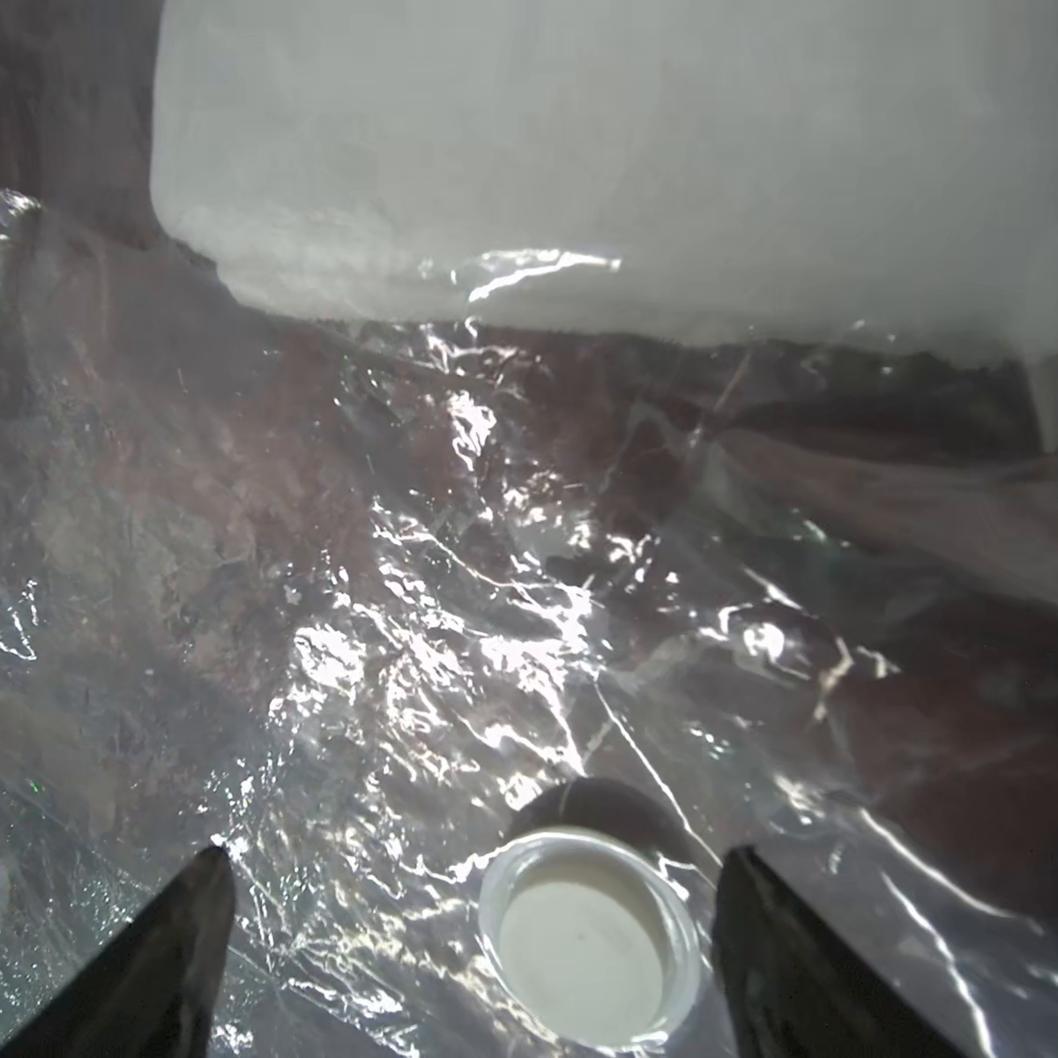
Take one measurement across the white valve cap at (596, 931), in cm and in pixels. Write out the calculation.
Physical span ≈ 5.4 cm
Opposite edges: (520, 1003), (658, 874)
Apparent span = sqrt((658 - 520)^2 + (1003 - 874)^2) = 189 px
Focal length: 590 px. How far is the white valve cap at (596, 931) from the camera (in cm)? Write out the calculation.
Distance = focal length * physical span / apparent span = 590 * 5.4 / 189 = 16.9 cm
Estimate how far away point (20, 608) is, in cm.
22.0
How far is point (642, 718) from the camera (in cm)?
14.9
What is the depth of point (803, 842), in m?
0.140
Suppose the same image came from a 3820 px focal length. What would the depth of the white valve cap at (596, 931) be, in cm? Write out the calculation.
Distance = focal length * physical span / apparent span = 3820 * 5.4 / 189 = 109.1 cm
